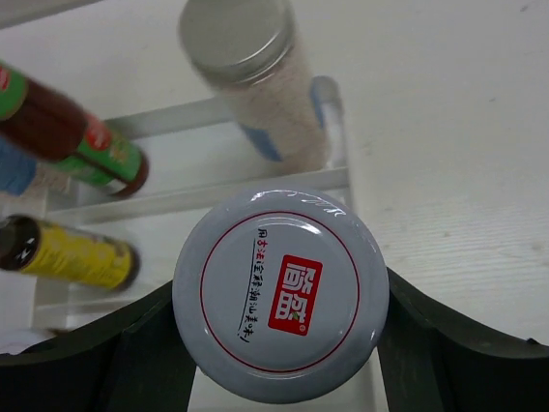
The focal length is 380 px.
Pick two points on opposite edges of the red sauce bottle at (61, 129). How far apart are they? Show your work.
Real size ≈ 4.6 cm
Endpoints: (45, 160), (76, 103)
Size in pixels = sqrt((76 - 45)^2 + (160 - 103)^2) = 65 px
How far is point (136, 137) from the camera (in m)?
0.36
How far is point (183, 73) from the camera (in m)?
0.38
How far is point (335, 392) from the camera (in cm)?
27.2
